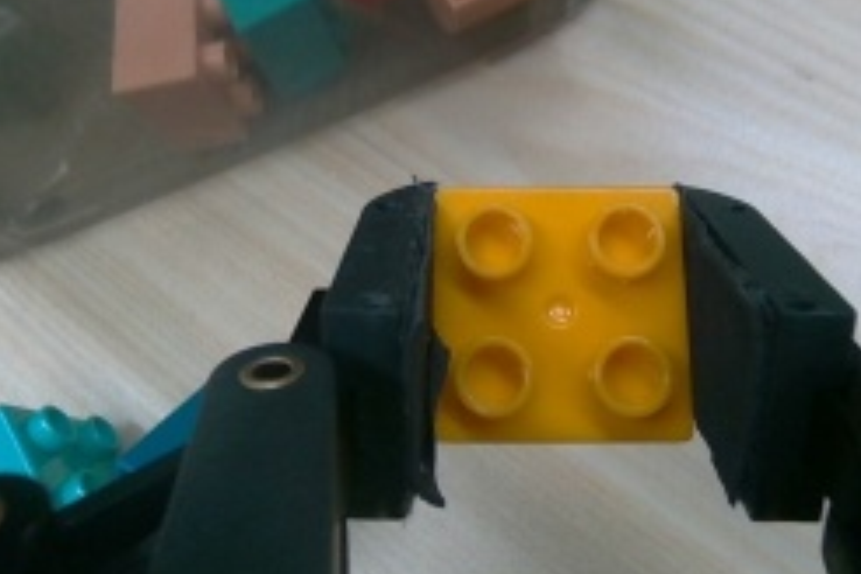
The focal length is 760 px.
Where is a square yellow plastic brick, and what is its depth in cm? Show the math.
Location: (558, 271)
Edge pixels: (561, 190), (561, 439)
Apparent span = 439 - 190 = 249 px
Real span ≈ 3.0 cm
Depth = focal length × real span / apparent span = 760 × 3.0 / 249 = 9.2 cm
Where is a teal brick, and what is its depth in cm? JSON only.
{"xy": [281, 19], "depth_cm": 15.0}
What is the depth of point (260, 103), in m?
0.174
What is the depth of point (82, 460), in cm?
15.6
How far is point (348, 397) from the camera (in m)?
0.073
